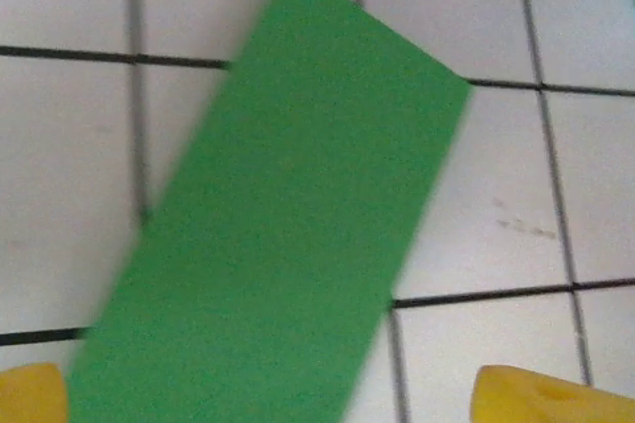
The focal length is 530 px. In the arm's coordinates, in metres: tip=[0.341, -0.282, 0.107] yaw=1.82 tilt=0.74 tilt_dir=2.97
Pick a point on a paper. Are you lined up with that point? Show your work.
Paper: pixel (275, 251)
Spot straight below the gripper: (172, 351)
Gap right in the picture ≈ 0.038 m
Gap up in the picture ≈ 0.036 m
Picture right, in the arm's axes = (cos(yaw), sin(yaw)) = (cos(1.82), sin(1.82)) = (-0.247, 0.969)
Picture up, in the arm's axes = (-sin(yaw), cos(yaw)) = (-0.969, -0.247)
Move = gap right × picture right + gap up × picture up = 0.038 × (-0.247, 0.969) + 0.036 × (-0.969, -0.247) = (-0.044, 0.028) m
Target = tip + move = (0.341, -0.282) + (-0.044, 0.028) = (0.297, -0.254) m
Distance to move = √((-0.044)² + 0.028²) = 0.052 m
Lined up (within 0.02 m)? 0.052 ≥ 0.02, so no
